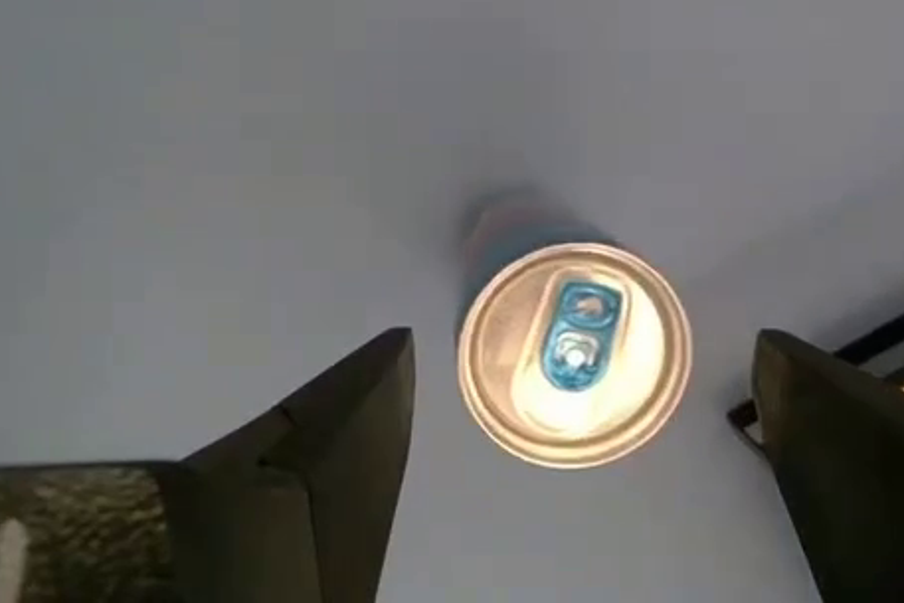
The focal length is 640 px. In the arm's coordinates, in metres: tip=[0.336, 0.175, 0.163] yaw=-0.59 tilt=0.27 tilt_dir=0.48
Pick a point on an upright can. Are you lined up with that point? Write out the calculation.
Upright can: at (572, 356)
Spot straight below the gripper: (559, 319)
Gap right in the image ~ 0.003 m
Gap up in the image ~ -0.009 m
Image right, in the arm's axes = (cos(yaw), sin(yaw)) = (cos(-0.59), sin(-0.59)) = (0.831, -0.556)
Image up, in the arm's axes = (-sin(yaw), cos(yaw)) = (0.556, 0.831)
Move = gap right * image right + gap up * image up = 0.003 * (0.831, -0.556) + (-0.009) * (0.556, 0.831) = (-0.003, -0.009) m
New position = tip + move = (0.336, 0.175) + (-0.003, -0.009) = (0.333, 0.166) m
Length of the move = sqrt((-0.003)**2 + (-0.009)**2) = 0.009 m
Lined up (within 0.02 m)? 0.009 < 0.02, so yes
